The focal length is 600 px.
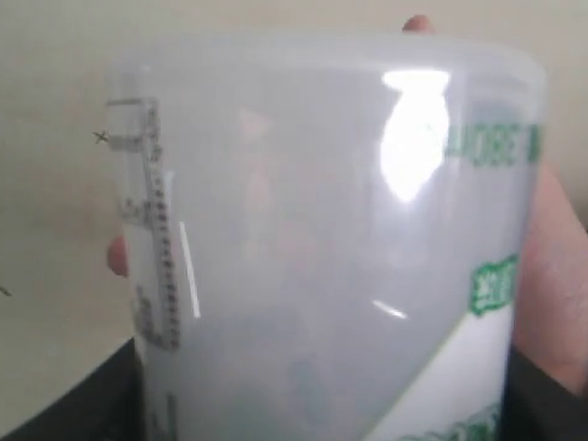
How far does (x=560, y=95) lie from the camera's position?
273 mm

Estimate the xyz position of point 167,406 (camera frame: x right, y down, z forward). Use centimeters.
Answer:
(-1.6, 2.4, 8.0)

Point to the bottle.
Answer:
[329, 283]

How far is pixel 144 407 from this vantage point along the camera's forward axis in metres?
0.092

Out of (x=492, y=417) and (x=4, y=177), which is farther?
(x=4, y=177)

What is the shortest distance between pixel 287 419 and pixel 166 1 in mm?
293

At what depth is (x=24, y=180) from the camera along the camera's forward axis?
1.134ft

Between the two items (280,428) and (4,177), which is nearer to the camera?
(280,428)

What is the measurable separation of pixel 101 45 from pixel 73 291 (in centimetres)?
13.7

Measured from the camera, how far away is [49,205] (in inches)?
13.49

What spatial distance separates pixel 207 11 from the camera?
0.315 metres

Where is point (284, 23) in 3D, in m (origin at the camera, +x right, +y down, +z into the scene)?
(-0.005, -0.101, 0.305)

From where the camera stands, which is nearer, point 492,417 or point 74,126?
point 492,417

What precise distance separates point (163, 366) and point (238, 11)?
0.265 metres

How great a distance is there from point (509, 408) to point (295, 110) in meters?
0.057

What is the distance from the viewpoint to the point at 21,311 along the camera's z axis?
0.349 meters

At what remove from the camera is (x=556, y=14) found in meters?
0.272

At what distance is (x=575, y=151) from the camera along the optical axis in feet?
0.894
